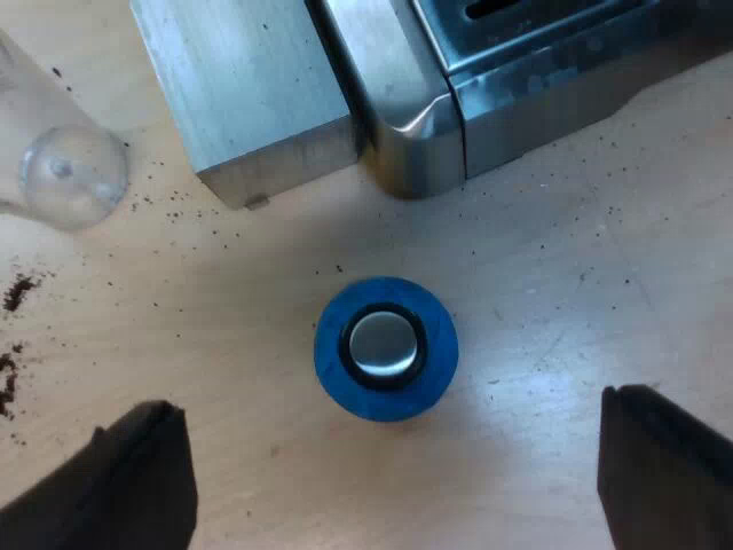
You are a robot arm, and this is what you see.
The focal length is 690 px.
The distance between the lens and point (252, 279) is 25.8 cm.
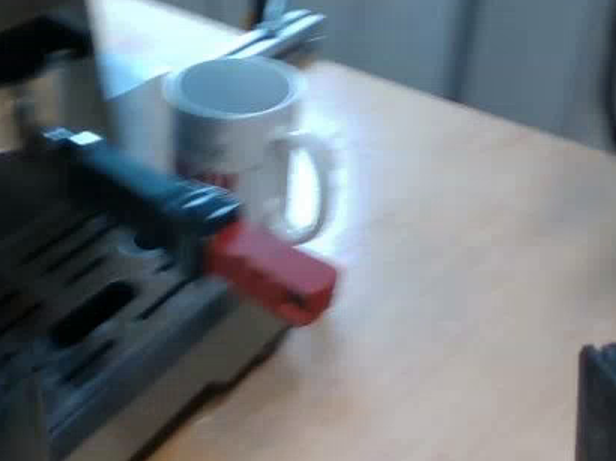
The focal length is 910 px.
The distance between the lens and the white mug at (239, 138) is 52.8 cm.
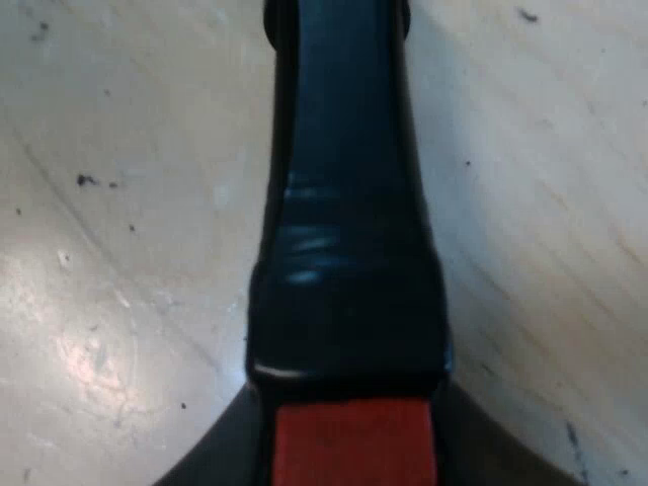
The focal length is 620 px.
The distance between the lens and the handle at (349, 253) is 8.4 cm.
